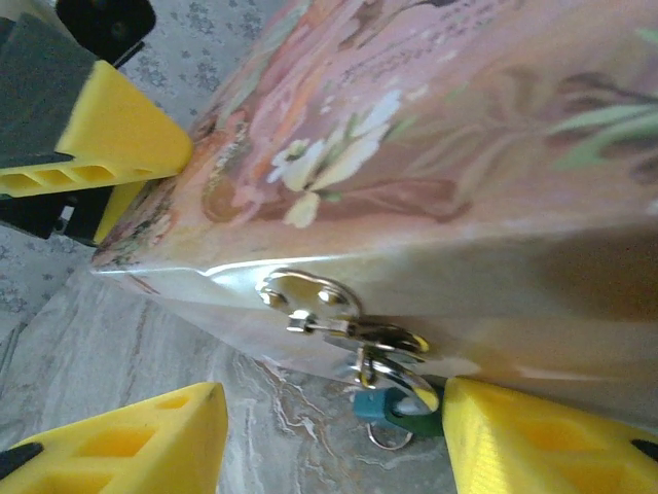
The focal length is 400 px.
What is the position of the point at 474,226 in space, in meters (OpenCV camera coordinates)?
(0.015, -0.002, 0.042)

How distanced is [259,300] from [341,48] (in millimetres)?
69

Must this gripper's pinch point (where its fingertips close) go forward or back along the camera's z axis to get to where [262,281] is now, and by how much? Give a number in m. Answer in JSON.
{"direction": "back", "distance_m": 0.019}

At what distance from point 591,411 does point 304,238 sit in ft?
0.209

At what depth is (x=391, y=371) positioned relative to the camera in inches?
3.25

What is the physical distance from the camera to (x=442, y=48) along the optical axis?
0.069m

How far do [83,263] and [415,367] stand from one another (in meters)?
0.608

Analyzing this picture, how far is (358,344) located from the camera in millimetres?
84

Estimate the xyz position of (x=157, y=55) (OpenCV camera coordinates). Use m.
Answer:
(-0.268, -0.298, 0.617)

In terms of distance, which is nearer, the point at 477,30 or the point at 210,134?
the point at 477,30

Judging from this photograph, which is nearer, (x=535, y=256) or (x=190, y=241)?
(x=535, y=256)

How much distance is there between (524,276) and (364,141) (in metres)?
0.036

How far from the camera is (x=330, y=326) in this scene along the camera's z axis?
0.253ft

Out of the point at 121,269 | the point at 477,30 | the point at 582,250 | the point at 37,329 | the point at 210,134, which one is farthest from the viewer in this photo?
the point at 37,329

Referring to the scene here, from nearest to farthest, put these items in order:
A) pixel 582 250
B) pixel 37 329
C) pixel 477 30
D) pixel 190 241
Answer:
pixel 582 250 < pixel 477 30 < pixel 190 241 < pixel 37 329

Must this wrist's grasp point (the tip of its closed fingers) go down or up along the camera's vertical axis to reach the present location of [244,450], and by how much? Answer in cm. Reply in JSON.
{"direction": "down", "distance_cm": 4.8}

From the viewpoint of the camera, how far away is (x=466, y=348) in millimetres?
69

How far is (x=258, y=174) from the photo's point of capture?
0.308 feet

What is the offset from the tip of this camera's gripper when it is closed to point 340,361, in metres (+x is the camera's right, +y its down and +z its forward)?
(0.002, -0.003, 0.021)

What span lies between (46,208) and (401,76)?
0.182m

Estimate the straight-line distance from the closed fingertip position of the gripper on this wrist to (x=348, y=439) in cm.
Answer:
5.4

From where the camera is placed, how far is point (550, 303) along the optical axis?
4.7 centimetres

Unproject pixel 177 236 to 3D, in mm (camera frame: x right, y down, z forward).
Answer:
(-40, -3, 104)

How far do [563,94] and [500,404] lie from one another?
0.057 m

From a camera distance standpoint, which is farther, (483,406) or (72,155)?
(72,155)

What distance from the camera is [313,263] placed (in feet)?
0.199

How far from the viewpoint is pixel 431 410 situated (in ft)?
0.302
